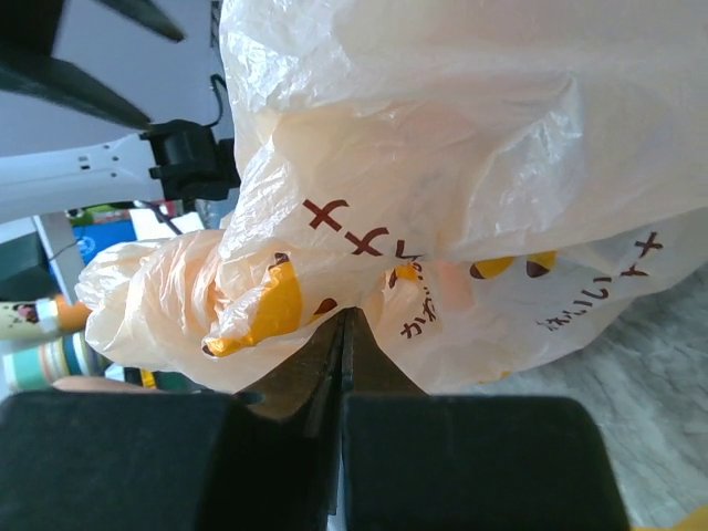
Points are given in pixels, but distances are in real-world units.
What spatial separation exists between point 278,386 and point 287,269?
0.117ft

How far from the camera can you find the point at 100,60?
2.162ft

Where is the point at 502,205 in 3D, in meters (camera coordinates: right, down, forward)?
(0.037, -0.016, 0.116)

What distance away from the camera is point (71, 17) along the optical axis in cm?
59.7

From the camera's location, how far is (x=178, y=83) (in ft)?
2.445

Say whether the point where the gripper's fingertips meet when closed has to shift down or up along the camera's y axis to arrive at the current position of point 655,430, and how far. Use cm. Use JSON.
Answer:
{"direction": "down", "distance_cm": 6.2}

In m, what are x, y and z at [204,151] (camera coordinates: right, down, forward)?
(-0.181, -0.128, 0.494)

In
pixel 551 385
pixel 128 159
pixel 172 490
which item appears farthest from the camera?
pixel 128 159

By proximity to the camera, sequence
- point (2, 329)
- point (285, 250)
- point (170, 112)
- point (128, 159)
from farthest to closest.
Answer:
point (2, 329), point (170, 112), point (128, 159), point (285, 250)

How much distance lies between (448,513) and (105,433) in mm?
26

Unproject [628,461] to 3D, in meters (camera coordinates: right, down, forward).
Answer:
(0.138, 0.103, 0.222)

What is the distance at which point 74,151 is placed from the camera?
451 mm

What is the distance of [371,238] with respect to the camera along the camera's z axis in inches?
4.46

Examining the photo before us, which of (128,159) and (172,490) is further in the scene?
(128,159)

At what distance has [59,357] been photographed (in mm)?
2379

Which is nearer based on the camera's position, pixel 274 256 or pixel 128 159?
pixel 274 256

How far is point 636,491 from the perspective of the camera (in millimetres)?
222

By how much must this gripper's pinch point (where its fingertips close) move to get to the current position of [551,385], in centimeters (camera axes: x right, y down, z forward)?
(11.7, 5.4, 10.6)

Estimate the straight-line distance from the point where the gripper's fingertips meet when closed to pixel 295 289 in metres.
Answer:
0.042

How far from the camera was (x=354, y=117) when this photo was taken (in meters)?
0.114

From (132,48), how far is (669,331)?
77.4 centimetres

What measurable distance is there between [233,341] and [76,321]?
2.958 m

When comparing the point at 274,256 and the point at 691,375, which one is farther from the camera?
the point at 691,375

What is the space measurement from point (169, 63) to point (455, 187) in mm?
752

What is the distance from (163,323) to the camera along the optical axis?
0.151m

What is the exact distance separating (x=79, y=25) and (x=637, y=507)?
2.668ft

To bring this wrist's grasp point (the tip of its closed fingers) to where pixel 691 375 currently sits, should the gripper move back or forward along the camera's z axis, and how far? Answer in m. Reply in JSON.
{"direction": "forward", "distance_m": 0.037}
